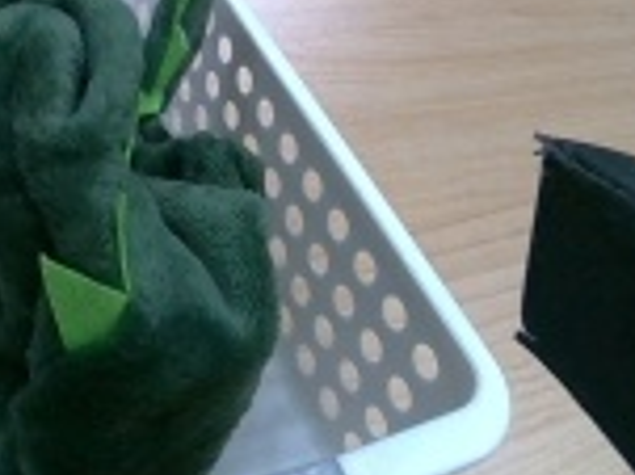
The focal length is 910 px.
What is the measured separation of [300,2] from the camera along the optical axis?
403 mm

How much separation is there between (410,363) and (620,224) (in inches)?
5.66

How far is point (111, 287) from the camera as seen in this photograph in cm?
17.6

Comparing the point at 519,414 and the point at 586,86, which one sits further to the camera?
the point at 586,86

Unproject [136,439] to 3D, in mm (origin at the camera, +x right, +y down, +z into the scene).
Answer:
(-37, 41, 188)

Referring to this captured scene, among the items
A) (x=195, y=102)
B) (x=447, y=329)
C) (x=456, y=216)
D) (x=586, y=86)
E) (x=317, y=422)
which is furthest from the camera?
(x=586, y=86)

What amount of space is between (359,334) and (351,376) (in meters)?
0.014

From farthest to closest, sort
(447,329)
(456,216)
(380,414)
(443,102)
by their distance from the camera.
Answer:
(443,102) > (456,216) > (380,414) > (447,329)

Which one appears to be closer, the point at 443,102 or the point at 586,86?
the point at 443,102

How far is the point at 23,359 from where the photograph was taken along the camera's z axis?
0.195m

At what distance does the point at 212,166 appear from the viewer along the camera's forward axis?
0.259m

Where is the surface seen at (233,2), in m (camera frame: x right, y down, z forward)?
(-0.025, -0.070, 0.269)

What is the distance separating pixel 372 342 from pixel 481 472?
0.223 feet

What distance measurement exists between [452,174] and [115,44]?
18.5cm

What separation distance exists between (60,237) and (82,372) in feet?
0.087

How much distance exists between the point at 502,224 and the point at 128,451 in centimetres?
19.9

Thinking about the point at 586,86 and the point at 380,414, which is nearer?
the point at 380,414

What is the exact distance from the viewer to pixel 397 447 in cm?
19.6

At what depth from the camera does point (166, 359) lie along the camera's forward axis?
0.182 m

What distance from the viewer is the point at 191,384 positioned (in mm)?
186

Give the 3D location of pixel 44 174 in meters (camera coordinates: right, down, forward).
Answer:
(-0.054, -0.012, 0.176)

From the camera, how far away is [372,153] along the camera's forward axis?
1.168 ft

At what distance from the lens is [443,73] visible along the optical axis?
400 mm
